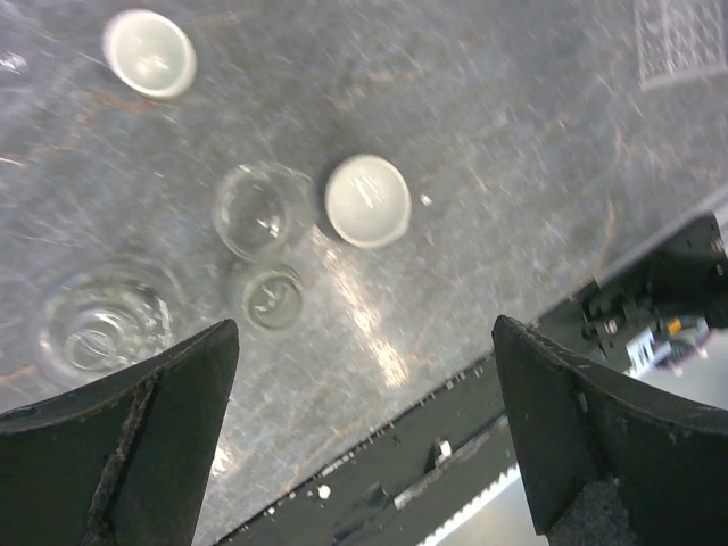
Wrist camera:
How far does the hand need to go straight ahead to be even with the white dish located at [148, 50]?
190 mm ahead.
Say whether the white dish located at [148, 50] is left of the gripper. Answer yes or no.
Yes
